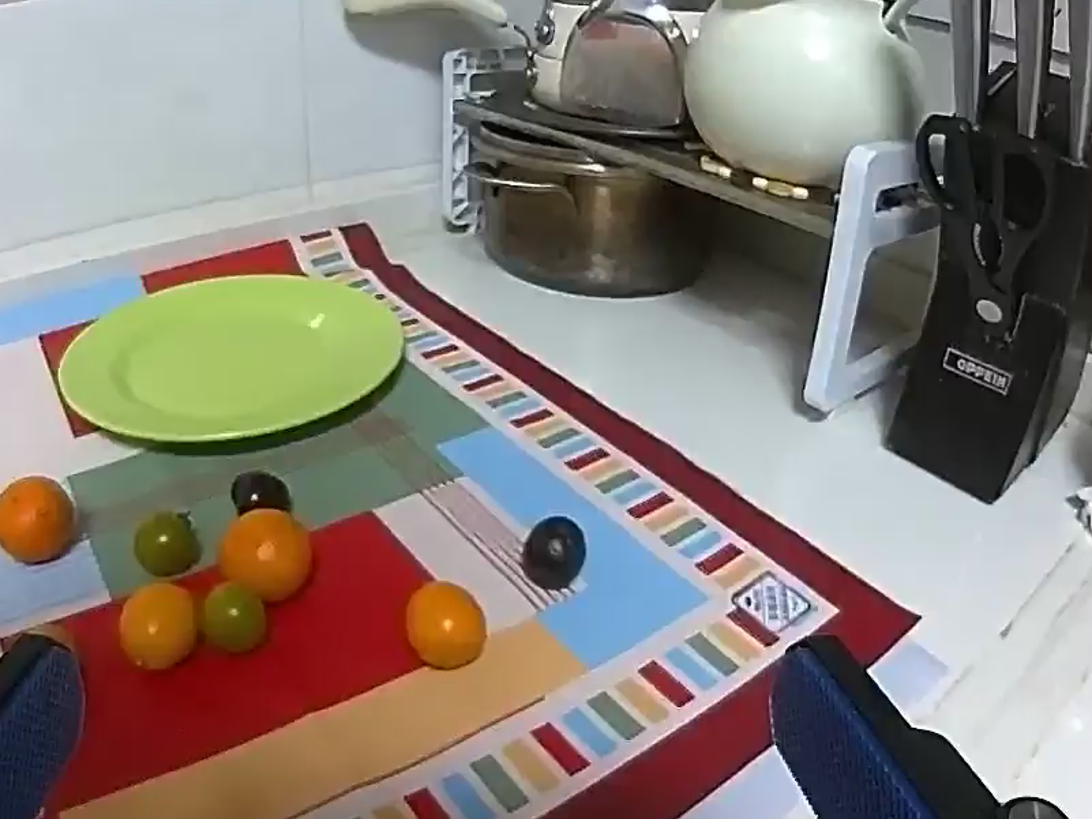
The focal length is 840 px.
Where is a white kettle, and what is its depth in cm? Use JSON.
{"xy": [805, 70], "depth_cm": 40.4}
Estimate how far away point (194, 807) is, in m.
0.25
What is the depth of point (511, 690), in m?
0.30
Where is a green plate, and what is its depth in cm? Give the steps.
Position in the image: (228, 359)
Opposite edges: (57, 379), (402, 339)
Apparent size = sqrt((402 - 57)^2 + (379 - 339)^2) = 347 px
Physical size ≈ 21.7 cm
Depth = focal length * physical size / apparent size = 840 * 21.7 / 347 = 52.5 cm
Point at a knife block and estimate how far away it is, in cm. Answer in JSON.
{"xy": [986, 395], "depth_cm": 38.0}
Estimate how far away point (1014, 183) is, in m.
0.30
